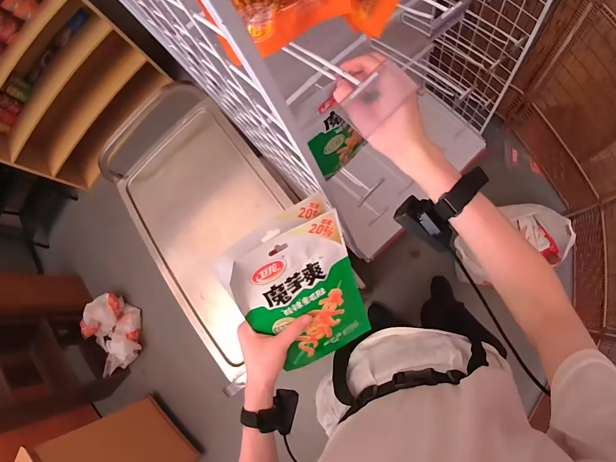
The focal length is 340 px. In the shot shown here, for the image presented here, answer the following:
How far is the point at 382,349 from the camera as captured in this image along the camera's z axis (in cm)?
48.7

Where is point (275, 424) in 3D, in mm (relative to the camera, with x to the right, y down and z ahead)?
(-51, 283, 440)

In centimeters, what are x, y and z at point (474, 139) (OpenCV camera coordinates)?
(62.0, -35.8, 114.2)

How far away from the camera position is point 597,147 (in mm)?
817

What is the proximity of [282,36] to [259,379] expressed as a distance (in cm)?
40.4

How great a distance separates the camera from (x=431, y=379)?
38.8 centimetres

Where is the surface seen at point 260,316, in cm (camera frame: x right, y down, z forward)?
(-6.2, 10.9, 42.1)

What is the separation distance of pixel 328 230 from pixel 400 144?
0.13 meters

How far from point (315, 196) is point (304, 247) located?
0.07 metres

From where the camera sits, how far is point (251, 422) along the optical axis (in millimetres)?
409

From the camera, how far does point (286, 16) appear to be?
268mm

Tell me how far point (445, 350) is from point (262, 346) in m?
0.26

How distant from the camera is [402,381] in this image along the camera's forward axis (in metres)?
0.40

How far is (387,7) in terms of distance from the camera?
0.32m

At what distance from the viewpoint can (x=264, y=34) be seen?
0.27m

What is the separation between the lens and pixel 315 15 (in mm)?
282

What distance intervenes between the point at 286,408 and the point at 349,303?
0.613ft
